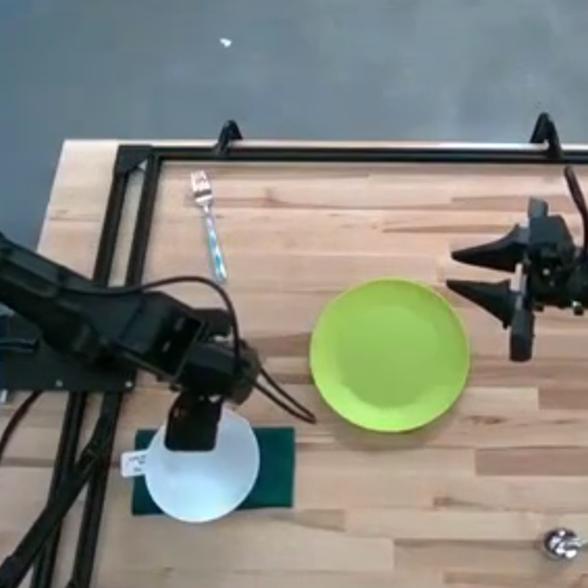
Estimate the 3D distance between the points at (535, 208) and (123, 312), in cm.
45.2
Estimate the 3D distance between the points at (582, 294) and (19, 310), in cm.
66.6
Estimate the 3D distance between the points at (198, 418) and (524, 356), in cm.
41.5
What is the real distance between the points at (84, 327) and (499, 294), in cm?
56.5
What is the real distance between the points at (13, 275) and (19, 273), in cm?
0.6
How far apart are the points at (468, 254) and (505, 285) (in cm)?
7.3
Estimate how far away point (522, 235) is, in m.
0.718
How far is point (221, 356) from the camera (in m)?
0.728
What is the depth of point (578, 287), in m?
0.666
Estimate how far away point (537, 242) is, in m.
0.640
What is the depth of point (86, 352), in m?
0.904
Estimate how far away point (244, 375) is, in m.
0.747
